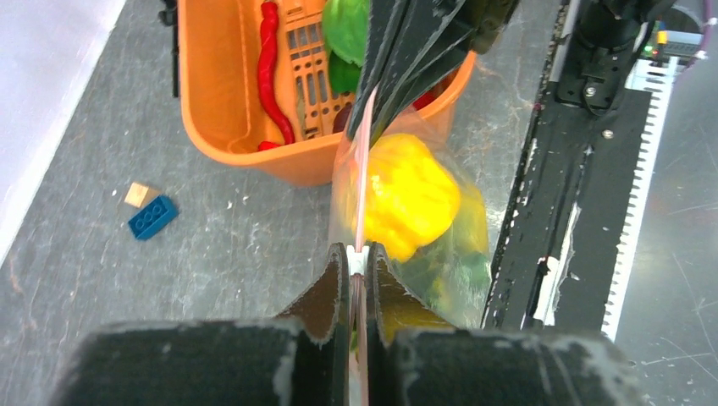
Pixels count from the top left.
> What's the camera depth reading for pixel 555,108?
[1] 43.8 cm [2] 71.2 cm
[1] 43.8 cm
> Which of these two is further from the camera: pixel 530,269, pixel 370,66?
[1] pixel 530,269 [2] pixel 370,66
[1] pixel 530,269
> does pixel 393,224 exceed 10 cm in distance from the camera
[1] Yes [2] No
[1] Yes
